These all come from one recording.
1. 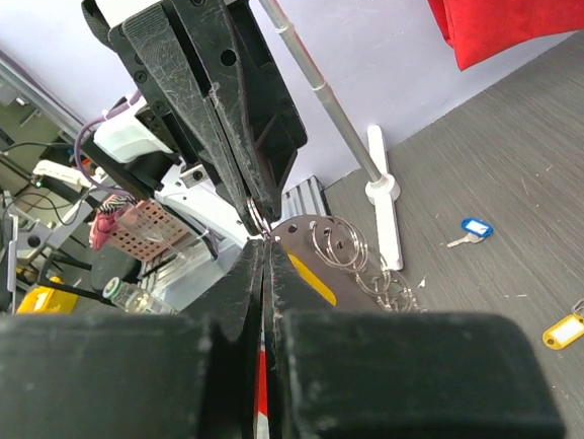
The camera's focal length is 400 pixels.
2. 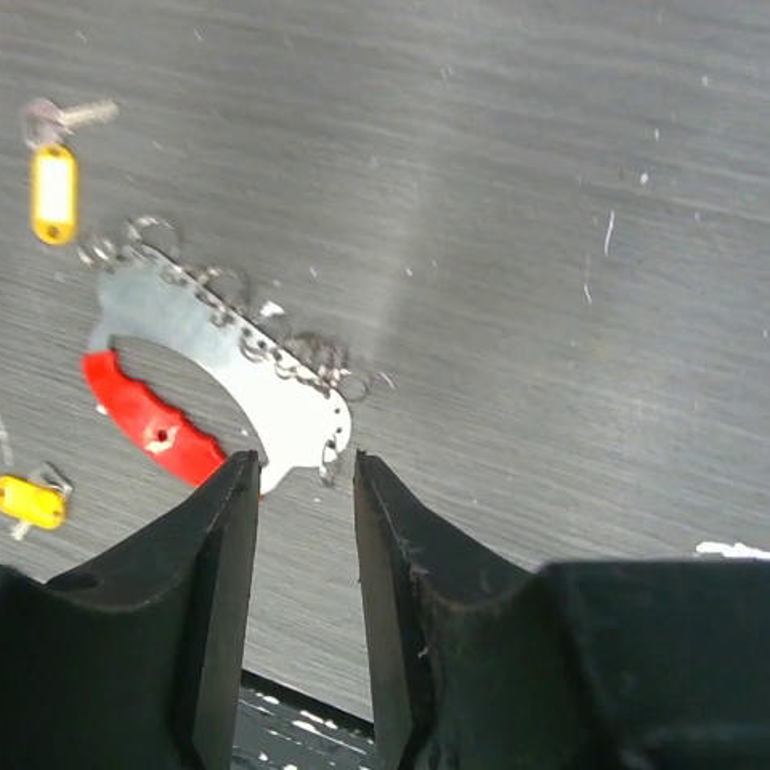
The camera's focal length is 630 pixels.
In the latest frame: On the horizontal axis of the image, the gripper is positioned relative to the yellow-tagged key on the right.
